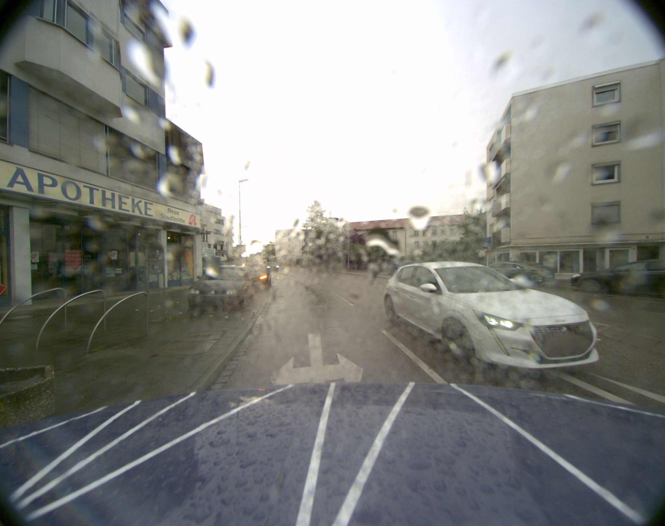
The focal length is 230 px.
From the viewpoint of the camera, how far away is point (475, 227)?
32457 millimetres

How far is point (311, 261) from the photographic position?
197 ft

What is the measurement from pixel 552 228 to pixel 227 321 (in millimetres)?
22620

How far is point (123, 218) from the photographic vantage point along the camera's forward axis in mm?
10129

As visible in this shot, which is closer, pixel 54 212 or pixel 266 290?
pixel 54 212

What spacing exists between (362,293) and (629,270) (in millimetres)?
11444

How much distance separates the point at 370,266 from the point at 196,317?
103 feet

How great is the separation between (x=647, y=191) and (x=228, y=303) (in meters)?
26.2

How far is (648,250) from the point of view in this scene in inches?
695

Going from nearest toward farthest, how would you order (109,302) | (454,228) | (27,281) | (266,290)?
1. (27,281)
2. (109,302)
3. (266,290)
4. (454,228)

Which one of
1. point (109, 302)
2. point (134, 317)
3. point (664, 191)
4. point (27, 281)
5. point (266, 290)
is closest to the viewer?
point (134, 317)

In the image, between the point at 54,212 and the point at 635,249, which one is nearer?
the point at 54,212

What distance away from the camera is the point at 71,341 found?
15.5ft

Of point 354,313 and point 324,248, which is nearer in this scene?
point 354,313

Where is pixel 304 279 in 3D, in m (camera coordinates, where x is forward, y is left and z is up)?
(20.42, 2.52, -1.23)

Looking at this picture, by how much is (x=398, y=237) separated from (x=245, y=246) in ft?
142

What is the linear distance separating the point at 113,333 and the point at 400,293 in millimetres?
6517

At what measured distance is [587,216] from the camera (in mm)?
16706

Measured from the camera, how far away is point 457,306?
3.57 meters

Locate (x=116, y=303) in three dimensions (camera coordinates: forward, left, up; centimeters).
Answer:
(870, 808, -142)

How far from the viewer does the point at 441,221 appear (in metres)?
53.3

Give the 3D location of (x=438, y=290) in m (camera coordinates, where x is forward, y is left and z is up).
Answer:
(4.04, -1.81, -0.43)

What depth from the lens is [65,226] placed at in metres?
9.22
